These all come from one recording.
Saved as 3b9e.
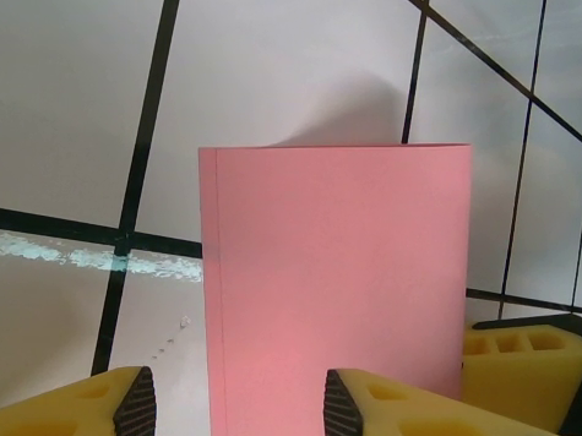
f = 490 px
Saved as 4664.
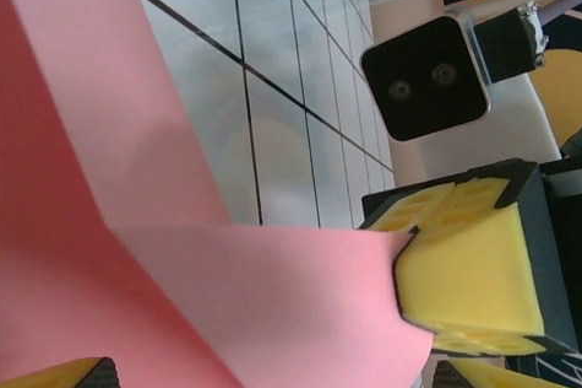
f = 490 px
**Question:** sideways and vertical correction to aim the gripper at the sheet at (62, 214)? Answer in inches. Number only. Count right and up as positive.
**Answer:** (-2.2, 0.5)

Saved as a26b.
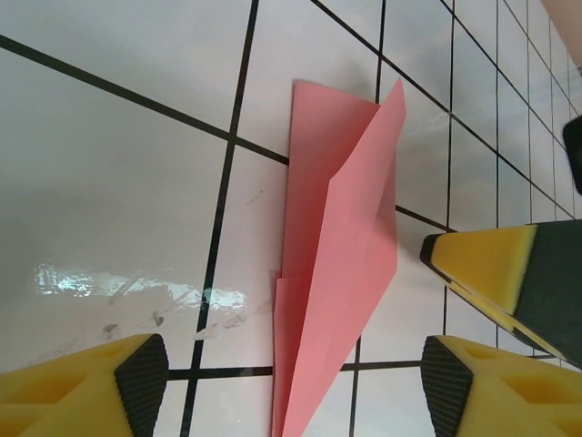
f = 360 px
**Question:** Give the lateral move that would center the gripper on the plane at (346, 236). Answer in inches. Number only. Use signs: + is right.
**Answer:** 1.0

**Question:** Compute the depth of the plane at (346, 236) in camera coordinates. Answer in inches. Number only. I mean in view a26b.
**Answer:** 6.9

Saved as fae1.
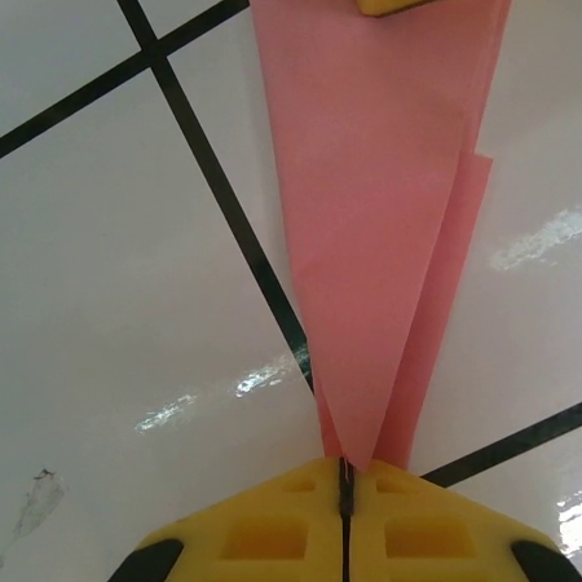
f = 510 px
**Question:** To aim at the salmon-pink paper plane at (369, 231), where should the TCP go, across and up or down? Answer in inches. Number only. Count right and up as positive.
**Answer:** (0.1, 1.6)

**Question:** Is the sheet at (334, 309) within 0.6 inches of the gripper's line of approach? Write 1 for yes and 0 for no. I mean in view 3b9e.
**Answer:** 0

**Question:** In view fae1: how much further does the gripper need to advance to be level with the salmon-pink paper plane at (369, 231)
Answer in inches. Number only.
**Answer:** 0.8

